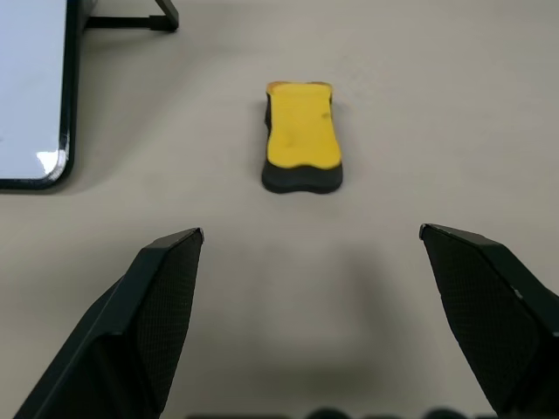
How wide is the eraser near (300, 138) where the fingers would close on it (centimeters)? 3.3 cm.
What is the distance between the camera and the eraser near (300, 138) (centimeters)? 16.8 cm.
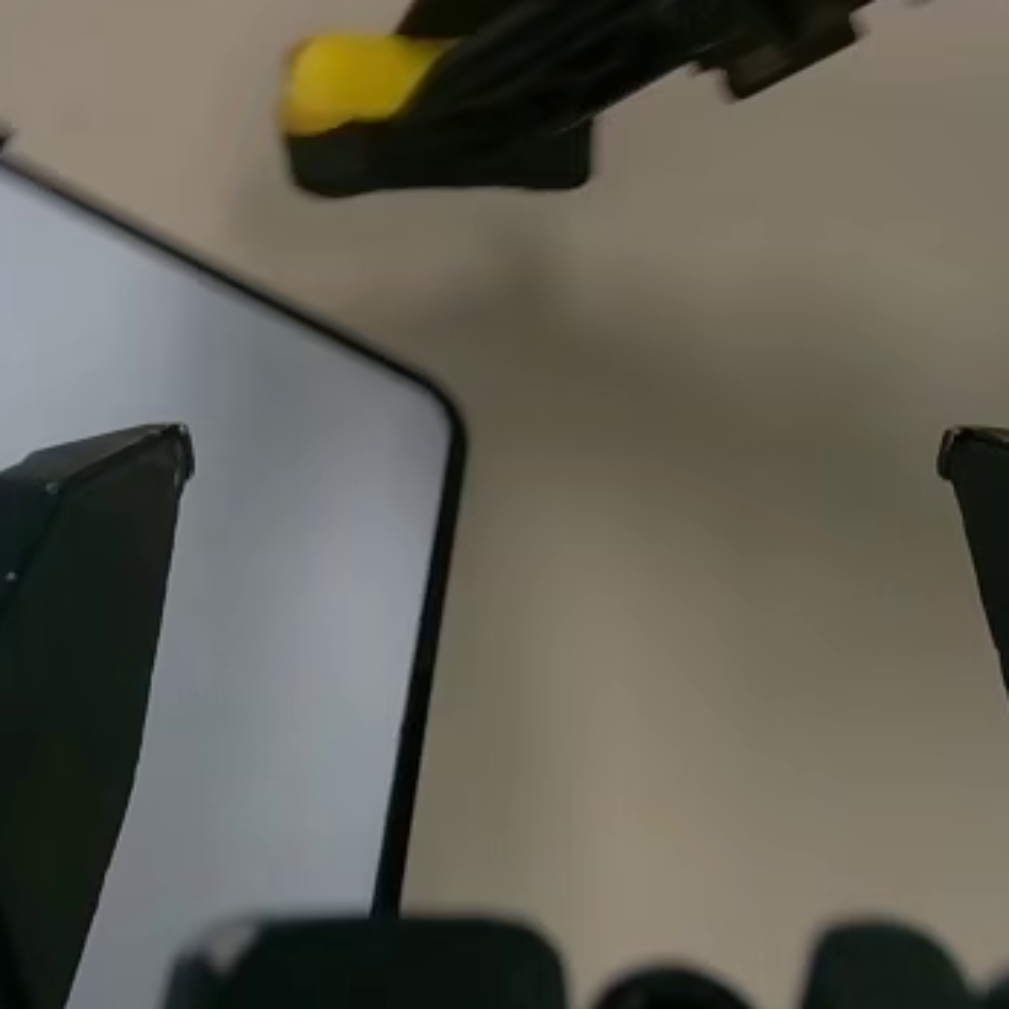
What is the distance between the camera and the eraser near (347, 79) (centimeters)? 23.3 cm.
